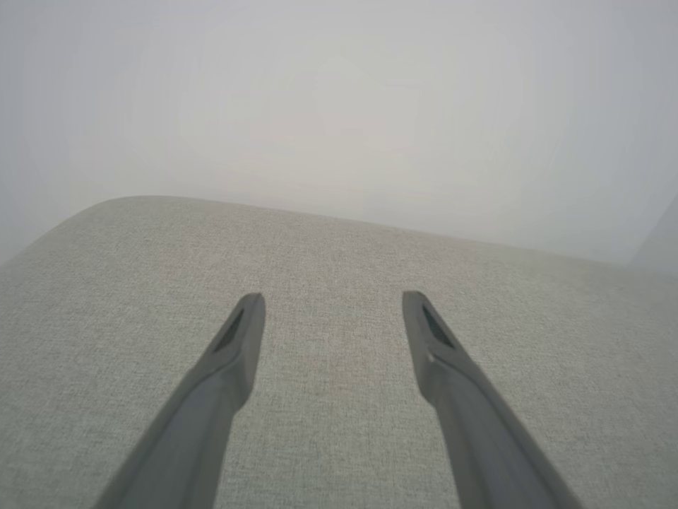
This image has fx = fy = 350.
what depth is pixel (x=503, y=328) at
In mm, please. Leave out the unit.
315

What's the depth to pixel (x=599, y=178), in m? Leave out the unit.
0.638

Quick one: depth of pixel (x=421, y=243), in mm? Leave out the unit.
437

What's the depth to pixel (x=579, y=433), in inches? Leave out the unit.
9.4

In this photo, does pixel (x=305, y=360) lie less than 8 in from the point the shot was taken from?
No.

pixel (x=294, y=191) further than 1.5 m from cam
No.

